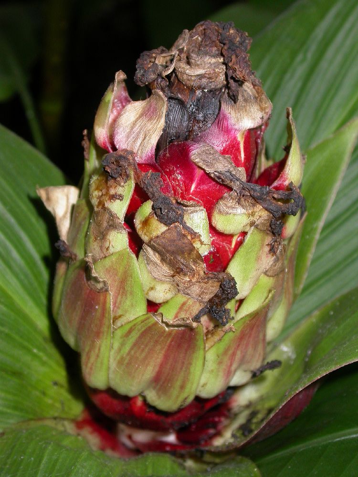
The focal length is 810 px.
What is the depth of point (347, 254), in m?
0.272
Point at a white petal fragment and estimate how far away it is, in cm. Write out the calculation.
Location: (59, 205)
Opposite edges: (56, 186), (66, 240)
Span in pixels = √((66 - 56)² + (240 - 186)²) = 55 px
Real span ≈ 1.6 cm
Depth = focal length × real span / span in pixels = 810 × 1.6 / 55 = 23.6 cm
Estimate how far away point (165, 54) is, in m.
0.202
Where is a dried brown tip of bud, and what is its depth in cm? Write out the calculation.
Location: (200, 60)
Opposite edges: (136, 69), (247, 53)
Span in pixels = √((247 - 136)² + (69 - 53)²) = 112 px
Real span ≈ 2.8 cm
Depth = focal length × real span / span in pixels = 810 × 2.8 / 112 = 20.2 cm
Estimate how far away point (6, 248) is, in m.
0.251
